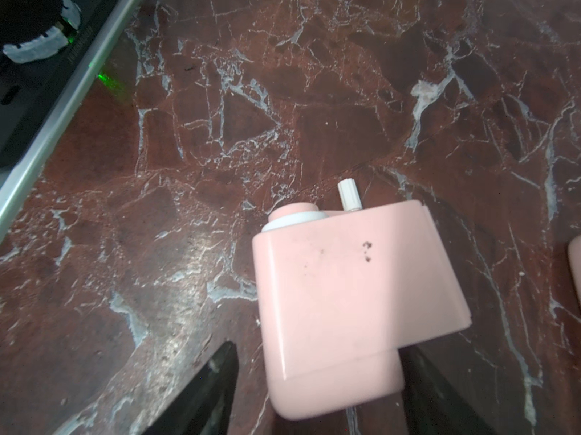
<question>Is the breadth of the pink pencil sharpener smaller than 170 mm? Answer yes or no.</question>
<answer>Yes</answer>
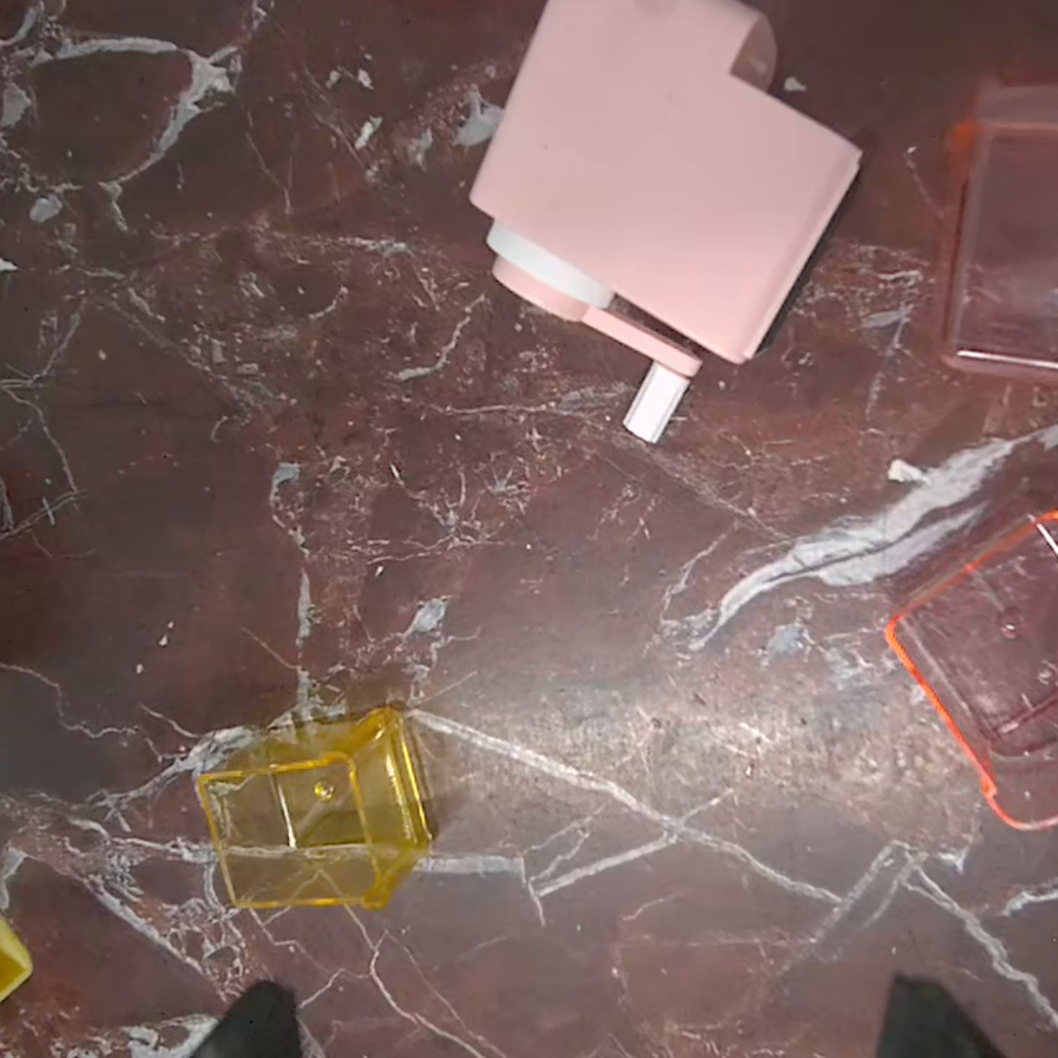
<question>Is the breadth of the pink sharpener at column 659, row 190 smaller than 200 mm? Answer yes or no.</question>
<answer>Yes</answer>
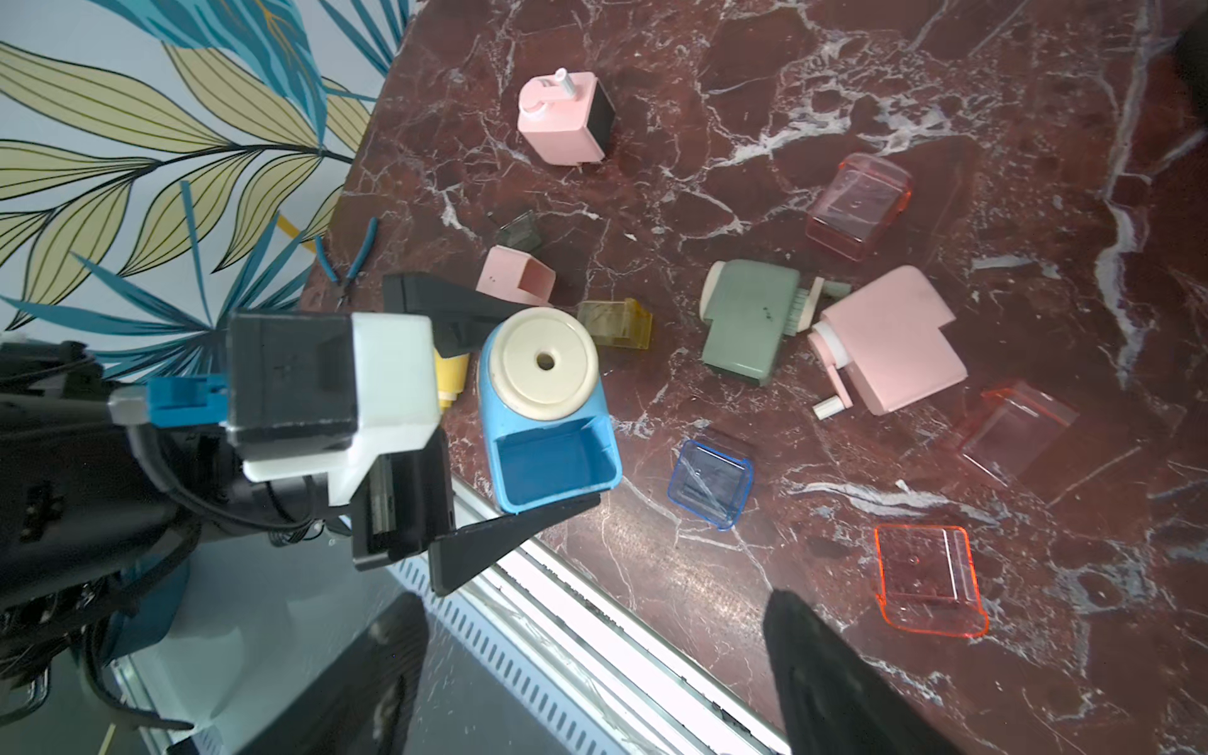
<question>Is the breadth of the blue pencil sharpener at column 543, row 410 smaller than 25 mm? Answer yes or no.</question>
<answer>No</answer>
